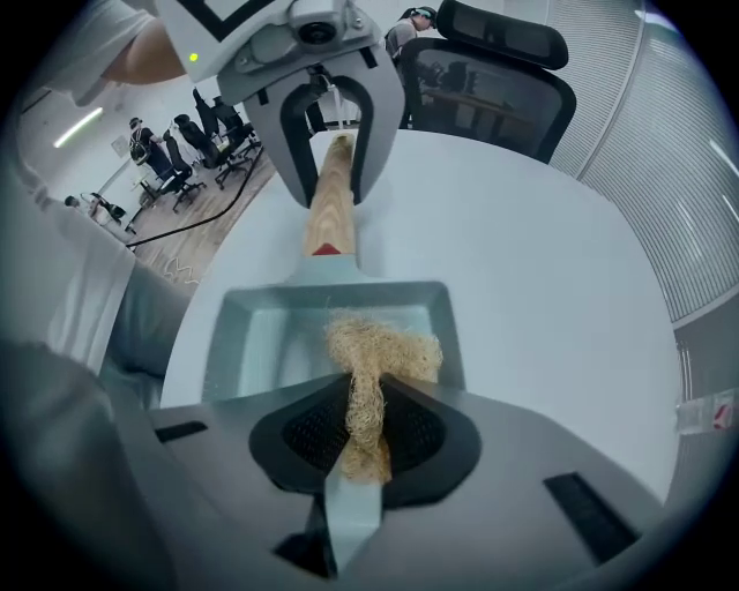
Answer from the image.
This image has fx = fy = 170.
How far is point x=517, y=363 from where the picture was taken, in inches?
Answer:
Estimated at 4 in.
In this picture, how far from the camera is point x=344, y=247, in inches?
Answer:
Roughly 4 in from the viewpoint.
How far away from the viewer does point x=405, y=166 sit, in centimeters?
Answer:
23 cm from the camera.
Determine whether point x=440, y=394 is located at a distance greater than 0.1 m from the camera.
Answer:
no
